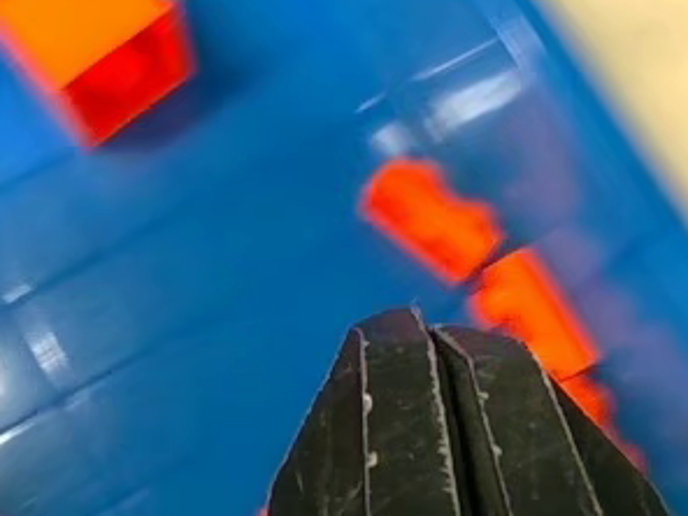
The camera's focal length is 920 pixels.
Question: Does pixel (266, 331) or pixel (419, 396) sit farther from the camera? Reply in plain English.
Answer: When pixel (266, 331) and pixel (419, 396) are compared by camera distance, the farther is pixel (266, 331).

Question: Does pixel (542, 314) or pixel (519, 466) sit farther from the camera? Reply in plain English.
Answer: When pixel (542, 314) and pixel (519, 466) are compared by camera distance, the farther is pixel (542, 314).

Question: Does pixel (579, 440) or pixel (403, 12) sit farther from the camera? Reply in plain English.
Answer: When pixel (579, 440) and pixel (403, 12) are compared by camera distance, the farther is pixel (403, 12).

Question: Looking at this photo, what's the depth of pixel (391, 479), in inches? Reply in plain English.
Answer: Along the camera's viewing axis, pixel (391, 479) is 2.7 inches out.

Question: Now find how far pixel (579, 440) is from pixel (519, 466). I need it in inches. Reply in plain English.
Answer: Pixel (519, 466) and pixel (579, 440) sit about 0.3 inches from each other.

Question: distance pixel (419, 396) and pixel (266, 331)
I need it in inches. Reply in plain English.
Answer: The real-world distance between pixel (419, 396) and pixel (266, 331) is approximately 5.0 inches.

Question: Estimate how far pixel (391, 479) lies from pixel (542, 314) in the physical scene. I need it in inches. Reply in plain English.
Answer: The actual distance between pixel (542, 314) and pixel (391, 479) is close to 5.3 inches.

